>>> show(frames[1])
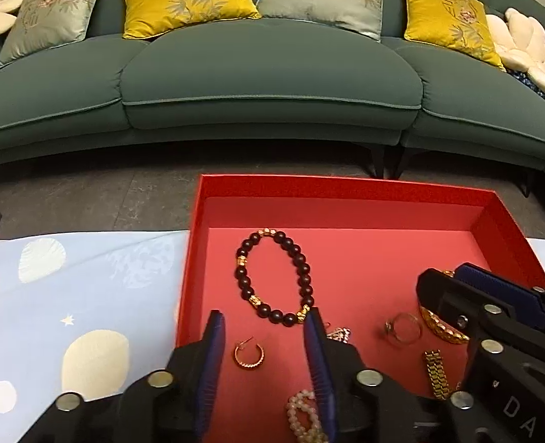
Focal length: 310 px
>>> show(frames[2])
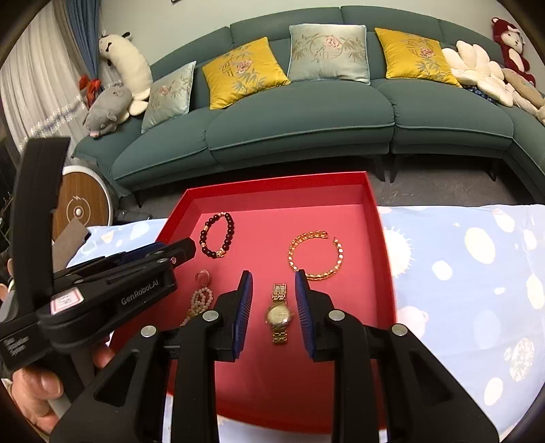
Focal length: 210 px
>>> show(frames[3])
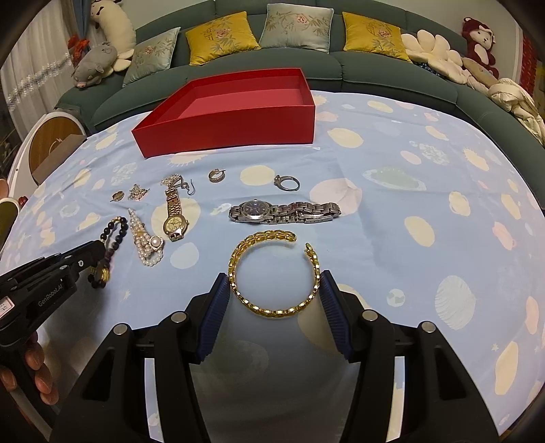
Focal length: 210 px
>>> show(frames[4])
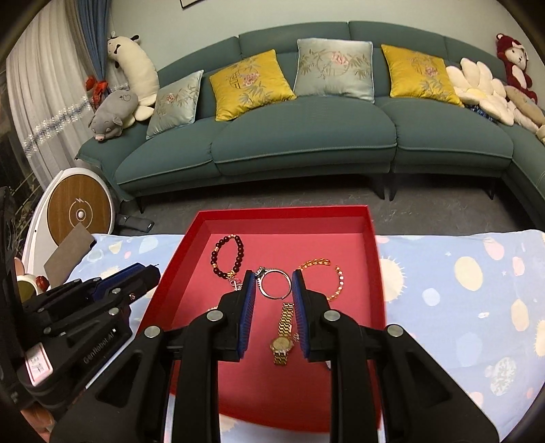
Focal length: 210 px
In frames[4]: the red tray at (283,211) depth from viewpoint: 27.1 centimetres.
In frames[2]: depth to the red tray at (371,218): 19.3 centimetres.
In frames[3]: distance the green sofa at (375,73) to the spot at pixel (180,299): 103.0 centimetres.
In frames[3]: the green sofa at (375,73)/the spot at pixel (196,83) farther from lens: The green sofa at (375,73).
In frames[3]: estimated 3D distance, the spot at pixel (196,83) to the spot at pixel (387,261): 47.4 centimetres.
